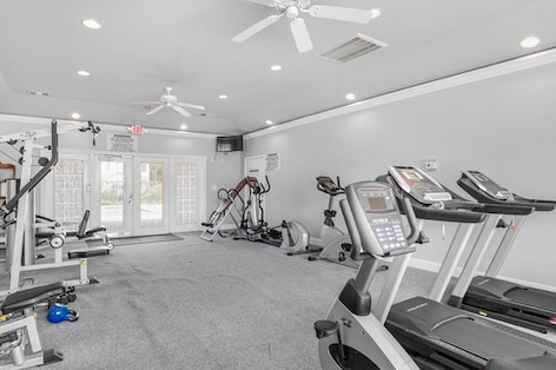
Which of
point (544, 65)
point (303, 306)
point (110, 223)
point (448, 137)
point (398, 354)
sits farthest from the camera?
point (110, 223)

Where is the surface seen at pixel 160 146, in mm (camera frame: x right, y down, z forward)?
(-3029, -976, 7895)

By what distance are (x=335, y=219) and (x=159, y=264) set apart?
3.37m

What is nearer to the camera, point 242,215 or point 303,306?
point 303,306

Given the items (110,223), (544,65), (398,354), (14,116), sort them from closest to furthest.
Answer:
(398,354), (544,65), (14,116), (110,223)

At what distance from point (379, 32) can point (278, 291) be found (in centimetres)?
312

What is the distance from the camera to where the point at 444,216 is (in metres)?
2.16

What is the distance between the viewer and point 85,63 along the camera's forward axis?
4.05m

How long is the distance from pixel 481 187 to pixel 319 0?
2.26 meters

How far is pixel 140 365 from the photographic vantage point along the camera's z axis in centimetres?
216

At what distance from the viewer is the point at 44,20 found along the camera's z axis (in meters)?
2.94

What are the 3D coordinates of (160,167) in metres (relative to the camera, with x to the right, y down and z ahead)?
(-3.04, -0.43, 7.92)

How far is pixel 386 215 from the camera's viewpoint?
65.1 inches

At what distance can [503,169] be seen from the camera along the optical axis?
4.20 m

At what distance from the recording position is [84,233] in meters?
4.70

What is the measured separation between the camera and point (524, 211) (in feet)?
9.39

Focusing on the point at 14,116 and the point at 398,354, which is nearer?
the point at 398,354

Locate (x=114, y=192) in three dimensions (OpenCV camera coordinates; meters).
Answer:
(-3.91, 0.19, 7.24)

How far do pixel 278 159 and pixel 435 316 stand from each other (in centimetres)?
560

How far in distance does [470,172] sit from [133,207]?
22.4ft

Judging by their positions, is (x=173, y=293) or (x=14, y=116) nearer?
(x=173, y=293)

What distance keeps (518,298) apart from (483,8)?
2719 mm

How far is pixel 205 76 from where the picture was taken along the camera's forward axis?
4.71m
